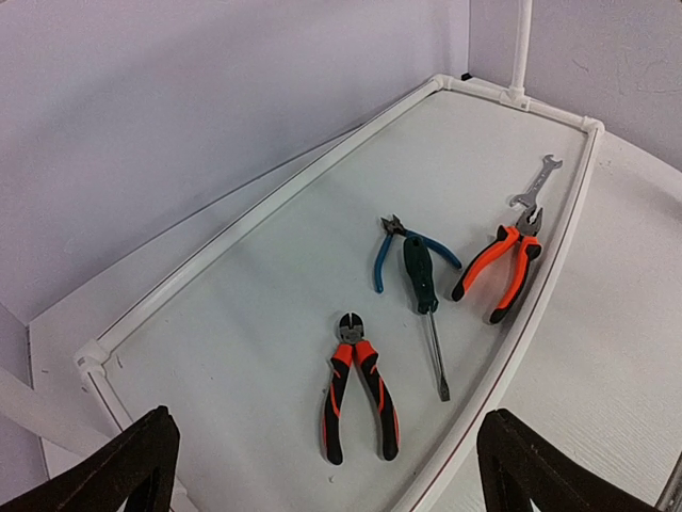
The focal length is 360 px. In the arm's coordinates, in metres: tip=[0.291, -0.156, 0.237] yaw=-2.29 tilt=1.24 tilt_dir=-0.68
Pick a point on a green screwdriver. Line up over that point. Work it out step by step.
Green screwdriver: pixel (423, 293)
Spot straight below the gripper: (365, 508)
Error right in the picture ≈ 0.074 m
Error up in the picture ≈ 0.208 m
Picture right, in the arm's axes = (cos(yaw), sin(yaw)) = (cos(-2.29), sin(-2.29)) = (-0.659, -0.752)
Picture up, in the arm's axes = (-sin(yaw), cos(yaw)) = (0.752, -0.659)
Move = error right × picture right + error up × picture up = 0.074 × (-0.659, -0.752) + 0.208 × (0.752, -0.659) = (0.108, -0.193) m
Target = tip + move = (0.291, -0.156) + (0.108, -0.193) = (0.399, -0.349) m
Length of the move = √(0.108² + (-0.193)²) = 0.221 m
Lined up already (within 0.02 m)? 0.221 ≥ 0.02, so no
